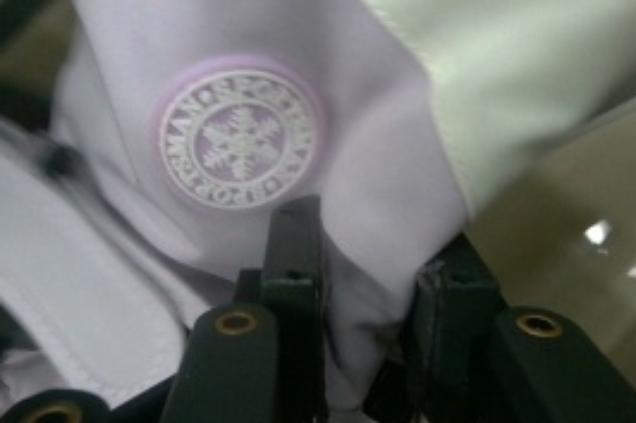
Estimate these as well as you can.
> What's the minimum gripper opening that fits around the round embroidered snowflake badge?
2.6cm
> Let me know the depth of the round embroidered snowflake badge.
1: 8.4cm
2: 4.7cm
1: 8.4cm
